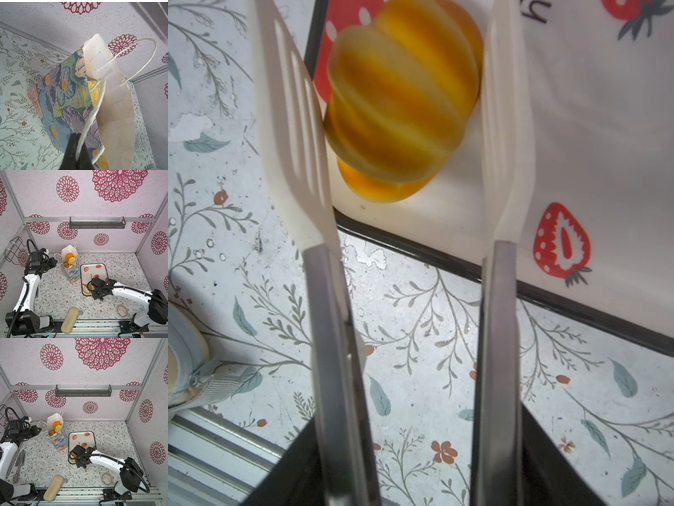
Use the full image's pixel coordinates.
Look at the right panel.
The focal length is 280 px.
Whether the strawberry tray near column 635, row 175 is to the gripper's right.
yes
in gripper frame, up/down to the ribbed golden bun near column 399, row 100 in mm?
up 85 mm
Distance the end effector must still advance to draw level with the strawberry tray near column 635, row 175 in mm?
84 mm
